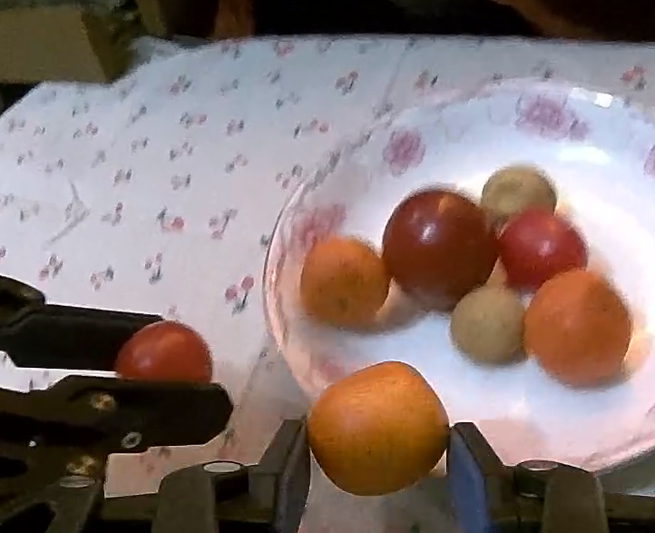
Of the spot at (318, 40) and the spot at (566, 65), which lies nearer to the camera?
the spot at (566, 65)

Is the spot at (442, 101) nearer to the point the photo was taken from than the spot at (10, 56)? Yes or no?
yes

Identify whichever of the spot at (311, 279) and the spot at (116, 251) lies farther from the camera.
the spot at (116, 251)

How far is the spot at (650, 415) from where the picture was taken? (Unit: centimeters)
18.2 cm

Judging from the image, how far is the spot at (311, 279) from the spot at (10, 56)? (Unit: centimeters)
38.1 cm

